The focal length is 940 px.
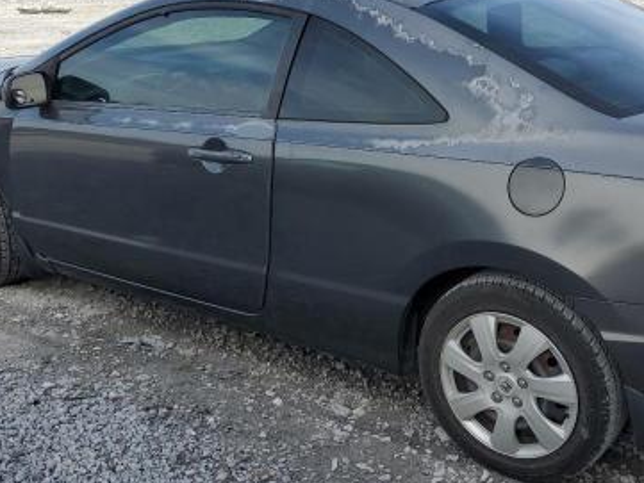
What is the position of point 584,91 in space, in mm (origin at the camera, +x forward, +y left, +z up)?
(2855, -821, 469)

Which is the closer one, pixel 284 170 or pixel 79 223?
pixel 284 170

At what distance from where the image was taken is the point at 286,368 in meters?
3.97

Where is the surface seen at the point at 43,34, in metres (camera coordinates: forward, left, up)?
(14.90, 4.28, 3.21)

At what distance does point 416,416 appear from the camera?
353cm

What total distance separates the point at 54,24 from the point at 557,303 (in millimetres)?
15199

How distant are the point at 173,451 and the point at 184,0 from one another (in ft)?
5.81

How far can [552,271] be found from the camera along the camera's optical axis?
273 centimetres

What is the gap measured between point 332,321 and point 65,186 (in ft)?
4.98

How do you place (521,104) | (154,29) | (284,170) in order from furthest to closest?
(154,29), (284,170), (521,104)

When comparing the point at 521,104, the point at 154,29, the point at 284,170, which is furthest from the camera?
the point at 154,29

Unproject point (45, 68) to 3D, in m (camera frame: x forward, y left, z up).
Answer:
(4.35, 1.24, 0.78)

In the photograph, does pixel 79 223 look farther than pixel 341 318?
Yes

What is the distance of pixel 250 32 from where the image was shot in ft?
11.8

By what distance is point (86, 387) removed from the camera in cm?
388

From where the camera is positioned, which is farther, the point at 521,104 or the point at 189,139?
the point at 189,139

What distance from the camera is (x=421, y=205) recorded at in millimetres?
3000

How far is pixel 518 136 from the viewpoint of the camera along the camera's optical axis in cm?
282

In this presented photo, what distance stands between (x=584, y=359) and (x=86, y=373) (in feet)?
7.09

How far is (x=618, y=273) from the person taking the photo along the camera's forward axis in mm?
2616

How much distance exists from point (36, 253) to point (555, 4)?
264cm

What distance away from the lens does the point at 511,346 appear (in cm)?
294

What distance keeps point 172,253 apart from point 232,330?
0.67 meters
